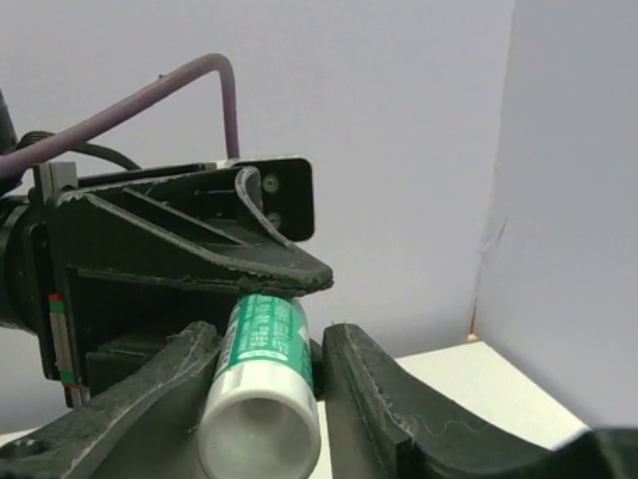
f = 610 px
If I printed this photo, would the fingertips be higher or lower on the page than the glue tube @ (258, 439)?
higher
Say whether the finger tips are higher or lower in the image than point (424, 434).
higher
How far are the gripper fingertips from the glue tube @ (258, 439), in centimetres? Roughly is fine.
5 centimetres
